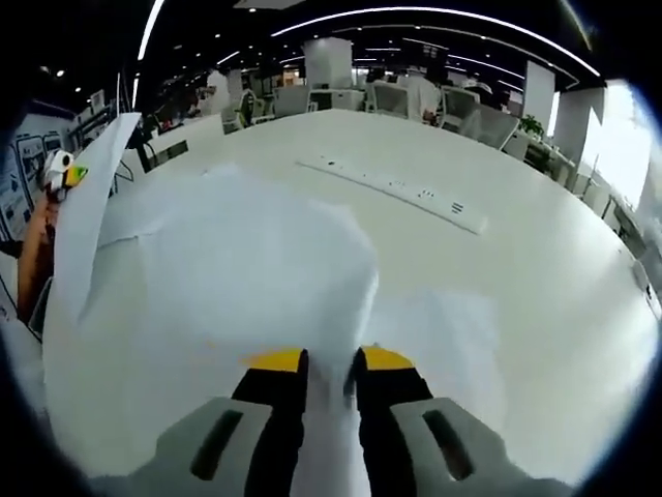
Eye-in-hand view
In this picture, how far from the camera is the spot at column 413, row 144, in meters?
0.432 m
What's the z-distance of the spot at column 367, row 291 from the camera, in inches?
6.1 in
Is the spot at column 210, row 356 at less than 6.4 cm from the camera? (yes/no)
No
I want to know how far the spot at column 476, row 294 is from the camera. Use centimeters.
14.6 cm
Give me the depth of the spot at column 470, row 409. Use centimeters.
8.4 cm
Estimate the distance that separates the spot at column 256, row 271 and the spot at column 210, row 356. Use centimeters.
7.9 cm
